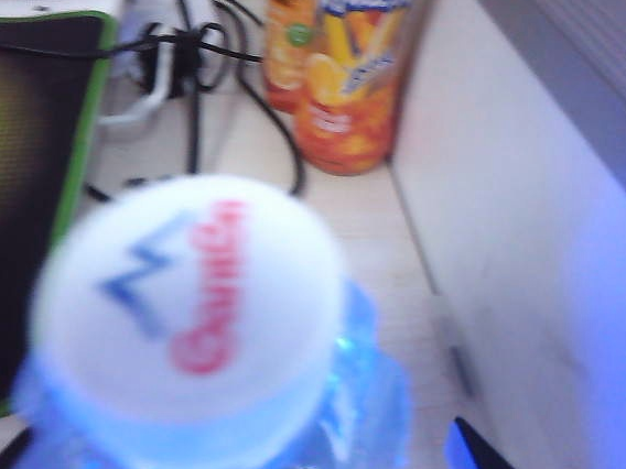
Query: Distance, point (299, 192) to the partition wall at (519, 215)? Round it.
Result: about 0.15 m
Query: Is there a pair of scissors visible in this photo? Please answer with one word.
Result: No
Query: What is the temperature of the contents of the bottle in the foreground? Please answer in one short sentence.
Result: The temperature of the contents cannot be determined from the photo.
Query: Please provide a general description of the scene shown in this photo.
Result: A bottle with a white cap bearing red lettering and a blue zigzag mark stands in the foreground on a pale surface. Behind it are tangled cables and orange drink containers, with a dark, green-edged object to the left. A pale upright panel runs along the right side, and the image is somewhat blurred.
